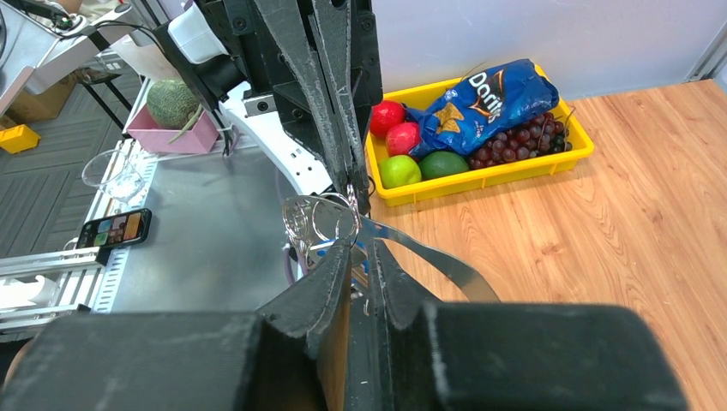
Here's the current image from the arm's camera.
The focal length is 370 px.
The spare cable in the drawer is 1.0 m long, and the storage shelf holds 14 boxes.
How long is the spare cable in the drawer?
1.0 m

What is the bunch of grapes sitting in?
The grapes are sitting in a yellow bin.

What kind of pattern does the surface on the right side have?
It has a light brown wood-grain pattern.

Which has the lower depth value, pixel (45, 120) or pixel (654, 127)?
Pixel (654, 127) is closer.

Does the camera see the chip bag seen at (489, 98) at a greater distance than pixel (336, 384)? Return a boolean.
true

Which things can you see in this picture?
I can see a yellow bin with fruit and a blue Doritos bag, a phone, a pink container, a clear cup, some shiny metal items and black gripper parts.

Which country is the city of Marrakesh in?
Marrakesh is in Morocco.

